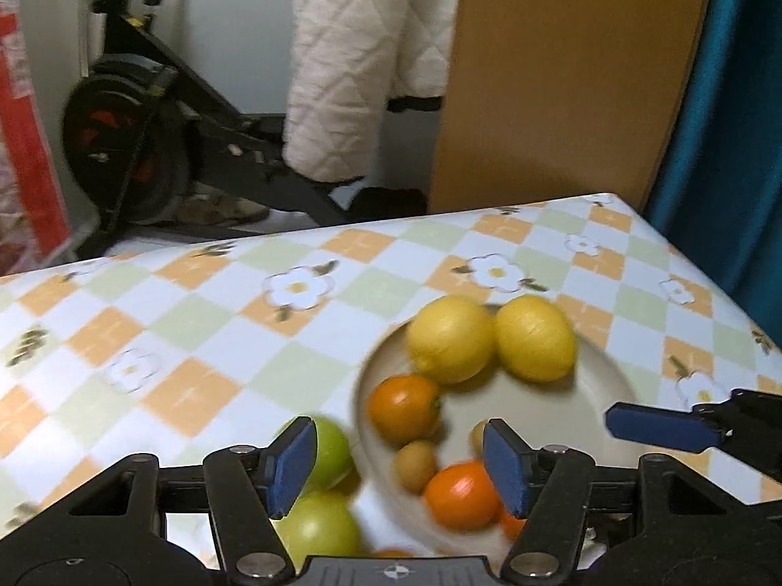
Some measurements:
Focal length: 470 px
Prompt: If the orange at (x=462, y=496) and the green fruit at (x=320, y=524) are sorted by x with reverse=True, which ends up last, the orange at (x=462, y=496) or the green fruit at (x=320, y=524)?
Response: The green fruit

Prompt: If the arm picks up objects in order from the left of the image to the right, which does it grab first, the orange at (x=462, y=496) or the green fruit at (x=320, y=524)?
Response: The green fruit

